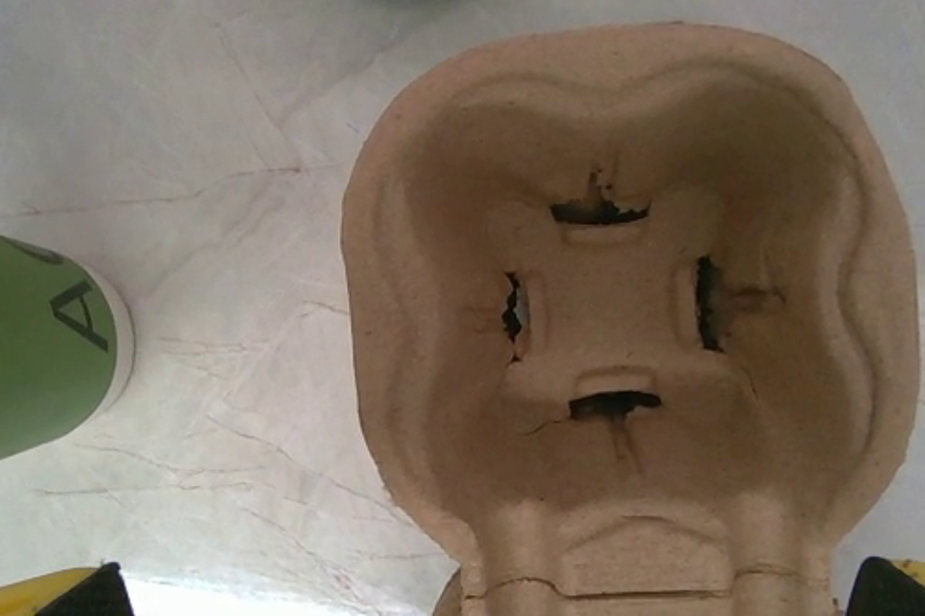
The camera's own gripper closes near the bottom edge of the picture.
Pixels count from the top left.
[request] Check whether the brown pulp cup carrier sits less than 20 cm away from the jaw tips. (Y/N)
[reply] Y
